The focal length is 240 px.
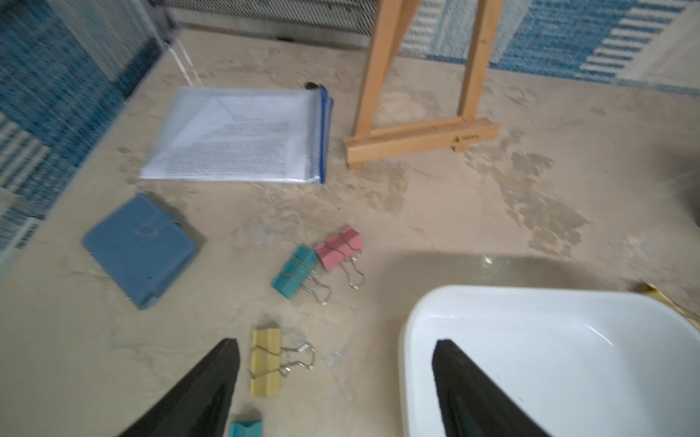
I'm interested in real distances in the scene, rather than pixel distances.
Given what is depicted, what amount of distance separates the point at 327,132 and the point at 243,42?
23.9cm

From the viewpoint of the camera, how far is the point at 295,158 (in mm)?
307

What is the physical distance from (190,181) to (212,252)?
0.299ft

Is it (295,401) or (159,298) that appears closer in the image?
(295,401)

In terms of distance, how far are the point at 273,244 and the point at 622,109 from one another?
588 millimetres

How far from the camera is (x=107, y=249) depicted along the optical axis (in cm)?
24.1

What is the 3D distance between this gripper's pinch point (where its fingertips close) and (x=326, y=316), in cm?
15.8

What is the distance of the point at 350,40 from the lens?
17.20 inches

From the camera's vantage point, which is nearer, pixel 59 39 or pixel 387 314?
pixel 387 314

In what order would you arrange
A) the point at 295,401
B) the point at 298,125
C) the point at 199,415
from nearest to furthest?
the point at 199,415
the point at 295,401
the point at 298,125

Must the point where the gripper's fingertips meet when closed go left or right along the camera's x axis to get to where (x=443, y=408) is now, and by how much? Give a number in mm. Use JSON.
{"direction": "right", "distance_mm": 37}

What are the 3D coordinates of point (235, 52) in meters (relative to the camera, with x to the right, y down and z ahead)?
(-0.172, -0.248, 0.406)

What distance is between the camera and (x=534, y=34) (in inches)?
16.44

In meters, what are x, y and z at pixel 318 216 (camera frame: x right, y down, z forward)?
(-0.025, 0.005, 0.289)

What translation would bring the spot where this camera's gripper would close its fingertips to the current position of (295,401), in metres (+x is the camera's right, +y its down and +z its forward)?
(-0.039, 0.106, 0.121)

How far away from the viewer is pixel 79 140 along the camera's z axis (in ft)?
1.13

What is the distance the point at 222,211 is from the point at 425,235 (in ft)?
0.78

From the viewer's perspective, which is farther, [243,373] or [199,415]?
[243,373]

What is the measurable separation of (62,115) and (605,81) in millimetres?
870

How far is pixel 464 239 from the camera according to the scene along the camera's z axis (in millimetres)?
286

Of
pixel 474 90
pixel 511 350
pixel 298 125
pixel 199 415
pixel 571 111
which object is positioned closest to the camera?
pixel 199 415

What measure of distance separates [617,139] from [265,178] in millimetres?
522

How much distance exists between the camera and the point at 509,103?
1.281 ft

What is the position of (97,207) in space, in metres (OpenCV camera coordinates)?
(-0.277, -0.005, 0.280)

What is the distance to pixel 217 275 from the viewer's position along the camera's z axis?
0.843 ft

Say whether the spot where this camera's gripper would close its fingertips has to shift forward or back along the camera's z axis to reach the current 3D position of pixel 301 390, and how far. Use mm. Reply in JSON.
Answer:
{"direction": "forward", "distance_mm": 124}

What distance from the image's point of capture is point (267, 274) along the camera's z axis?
0.851 feet
